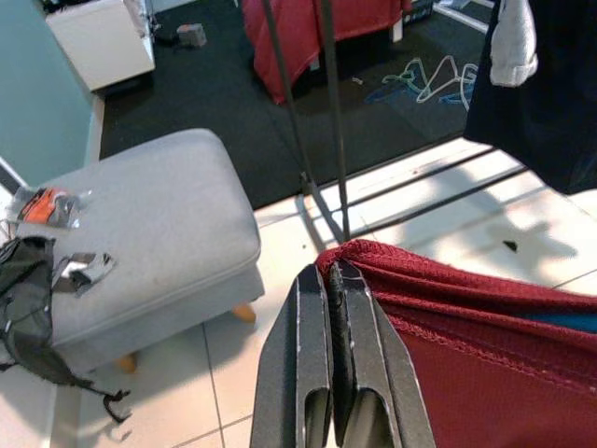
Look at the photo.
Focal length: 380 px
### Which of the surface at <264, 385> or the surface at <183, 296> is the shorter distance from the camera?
The surface at <264, 385>.

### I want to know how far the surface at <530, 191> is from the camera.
1.15 m.

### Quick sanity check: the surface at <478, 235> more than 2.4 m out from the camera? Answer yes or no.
No.

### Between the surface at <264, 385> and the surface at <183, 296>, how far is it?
0.71 m.

